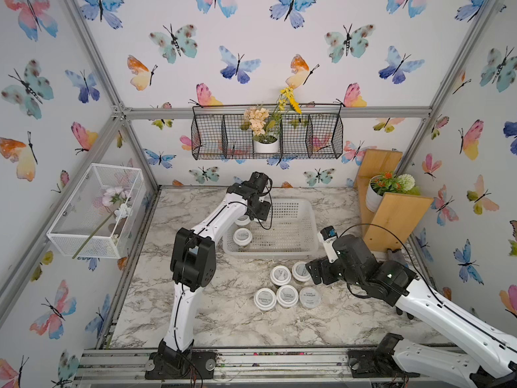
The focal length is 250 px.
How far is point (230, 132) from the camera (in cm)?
100.2
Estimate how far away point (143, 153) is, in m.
1.11
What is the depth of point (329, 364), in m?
0.77
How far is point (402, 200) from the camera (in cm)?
80.7
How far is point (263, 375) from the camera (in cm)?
74.2
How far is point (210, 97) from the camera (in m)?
0.94
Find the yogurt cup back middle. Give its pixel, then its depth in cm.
(280, 275), 87.1 cm
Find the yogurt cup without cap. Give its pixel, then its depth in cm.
(309, 297), 83.8 cm
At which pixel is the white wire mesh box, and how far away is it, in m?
(104, 211), 0.750 m
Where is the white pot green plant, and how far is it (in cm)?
(378, 184), 94.3 cm
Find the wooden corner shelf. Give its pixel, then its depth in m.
(396, 218), 0.858 m
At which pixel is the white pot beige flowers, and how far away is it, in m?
(265, 124), 0.841 m
